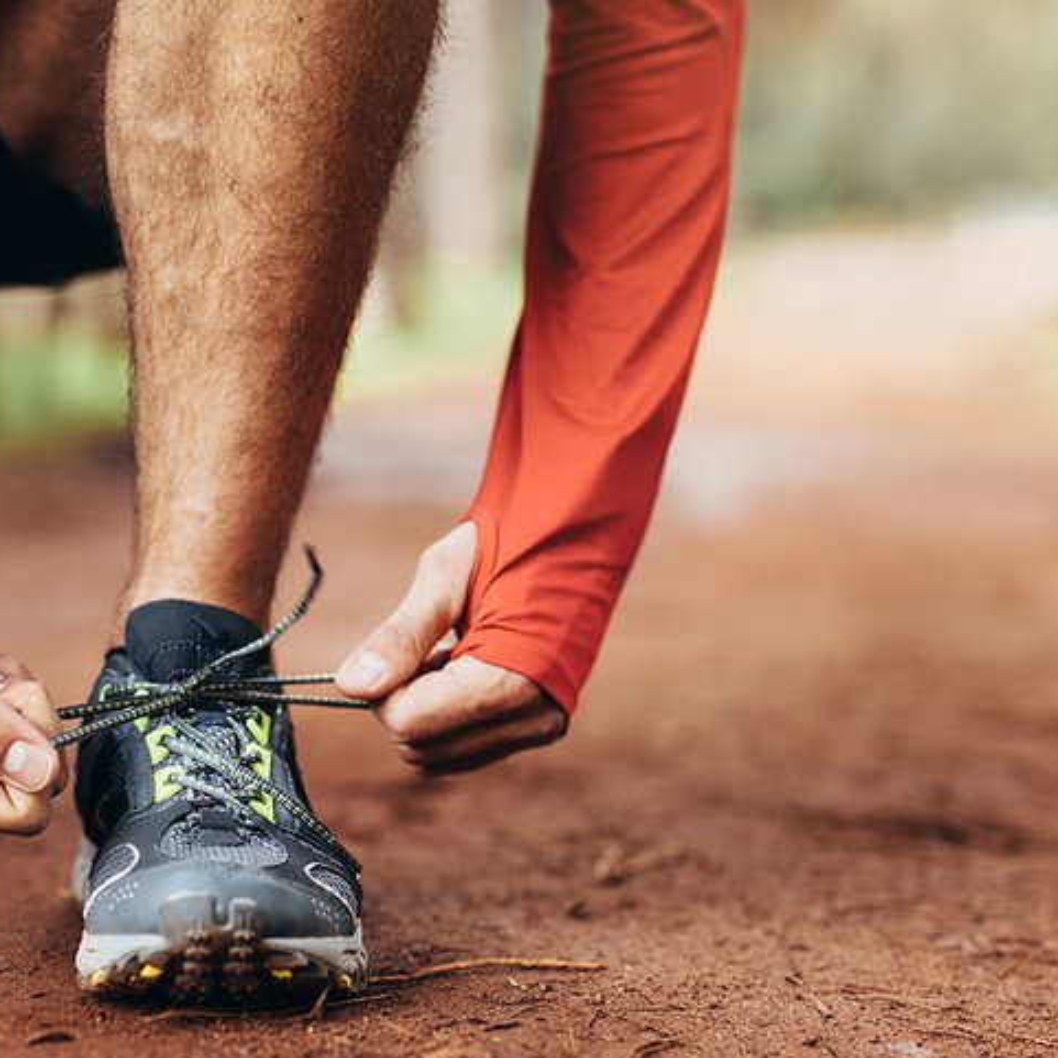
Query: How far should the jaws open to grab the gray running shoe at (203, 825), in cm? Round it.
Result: 9 cm
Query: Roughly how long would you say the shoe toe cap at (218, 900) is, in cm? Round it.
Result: 10 cm
